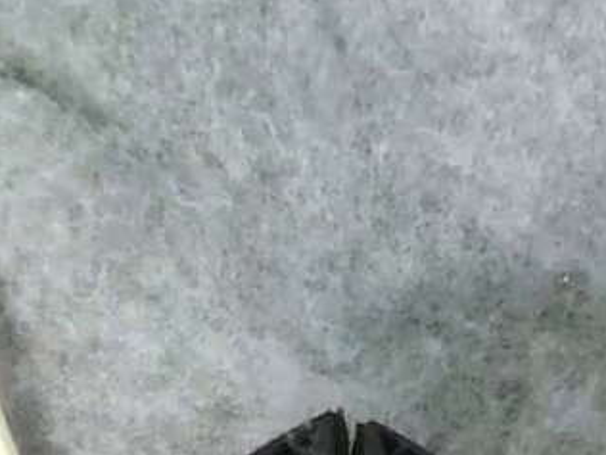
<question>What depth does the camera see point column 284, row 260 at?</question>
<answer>Approximately 14.1 centimeters</answer>
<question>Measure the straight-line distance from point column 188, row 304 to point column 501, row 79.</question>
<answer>Approximately 6.2 centimeters</answer>
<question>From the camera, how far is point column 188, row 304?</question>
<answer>Approximately 14.2 centimeters</answer>
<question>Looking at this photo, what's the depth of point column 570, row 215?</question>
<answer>Approximately 13.8 centimeters</answer>
